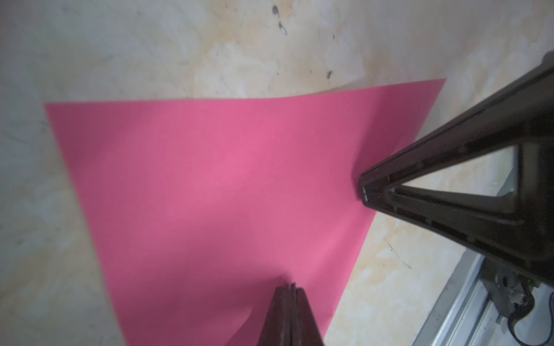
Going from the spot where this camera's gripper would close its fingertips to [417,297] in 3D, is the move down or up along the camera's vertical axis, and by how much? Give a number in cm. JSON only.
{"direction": "down", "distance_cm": 2.8}

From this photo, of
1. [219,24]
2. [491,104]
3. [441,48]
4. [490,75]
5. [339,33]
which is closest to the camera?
[491,104]

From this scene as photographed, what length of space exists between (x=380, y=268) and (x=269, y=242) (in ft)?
0.26

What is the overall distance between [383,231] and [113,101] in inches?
5.69

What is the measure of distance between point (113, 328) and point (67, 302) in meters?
0.02

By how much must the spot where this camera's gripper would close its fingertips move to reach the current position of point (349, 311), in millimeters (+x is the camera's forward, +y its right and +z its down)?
(18, 40, 21)

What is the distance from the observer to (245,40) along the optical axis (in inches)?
3.29

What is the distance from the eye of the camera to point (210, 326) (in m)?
0.08

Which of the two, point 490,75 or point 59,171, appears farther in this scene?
point 490,75

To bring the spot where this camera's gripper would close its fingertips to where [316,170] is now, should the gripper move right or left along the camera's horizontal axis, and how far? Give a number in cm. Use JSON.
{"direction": "right", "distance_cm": 1.8}

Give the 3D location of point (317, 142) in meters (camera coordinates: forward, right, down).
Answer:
(0.098, 0.018, -0.018)

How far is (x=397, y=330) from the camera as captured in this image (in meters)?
0.13

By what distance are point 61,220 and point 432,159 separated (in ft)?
0.44

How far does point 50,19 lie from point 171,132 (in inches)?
1.75

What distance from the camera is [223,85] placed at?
8.1cm

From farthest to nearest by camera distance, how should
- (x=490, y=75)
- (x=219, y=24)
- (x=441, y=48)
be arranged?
(x=490, y=75), (x=441, y=48), (x=219, y=24)

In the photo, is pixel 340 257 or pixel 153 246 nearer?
pixel 153 246

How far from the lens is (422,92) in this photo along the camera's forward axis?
12.9 centimetres

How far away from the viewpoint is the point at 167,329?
3.02 inches

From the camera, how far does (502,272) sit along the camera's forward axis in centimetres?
15.8

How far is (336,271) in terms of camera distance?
108 mm

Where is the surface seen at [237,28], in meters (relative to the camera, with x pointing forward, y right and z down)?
(0.082, -0.019, -0.061)

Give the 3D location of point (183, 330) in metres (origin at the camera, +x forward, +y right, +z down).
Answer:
(0.079, -0.040, 0.057)

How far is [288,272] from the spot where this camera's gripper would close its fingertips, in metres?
0.008

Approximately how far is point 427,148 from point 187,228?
9.8 cm

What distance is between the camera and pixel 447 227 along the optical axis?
84 mm

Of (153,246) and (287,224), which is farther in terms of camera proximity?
(287,224)
